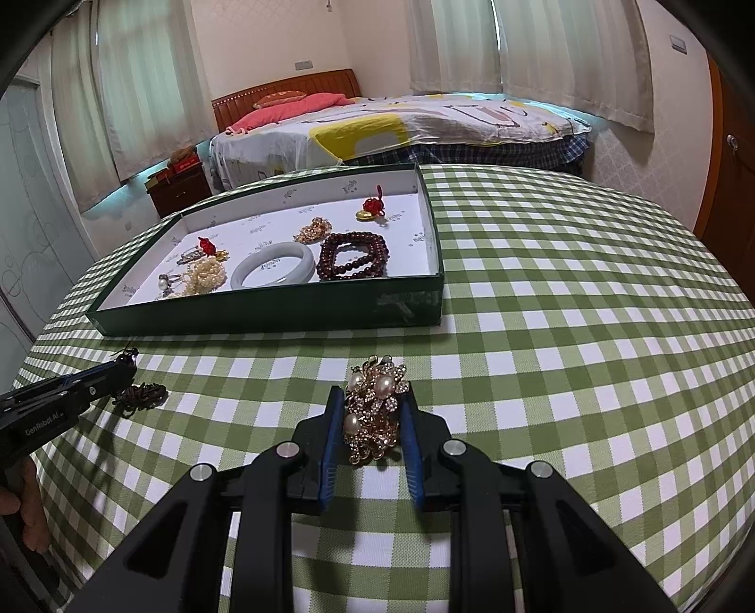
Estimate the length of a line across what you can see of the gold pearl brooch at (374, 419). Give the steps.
True size ≈ 4.1 cm
Opposite edges: (372, 458), (379, 360)
Apparent size = √((379 - 372)² + (458 - 360)²) = 98 px
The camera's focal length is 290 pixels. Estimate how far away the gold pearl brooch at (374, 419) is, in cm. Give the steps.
Distance = focal length · true size / apparent size = 290 · 4.1 / 98 = 12.1 cm
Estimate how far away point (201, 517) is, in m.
0.045
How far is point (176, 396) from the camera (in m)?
0.147
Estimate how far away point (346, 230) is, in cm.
25.2
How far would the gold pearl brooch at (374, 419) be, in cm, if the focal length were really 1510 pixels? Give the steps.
Distance = focal length · true size / apparent size = 1510 · 4.1 / 98 = 63.2 cm
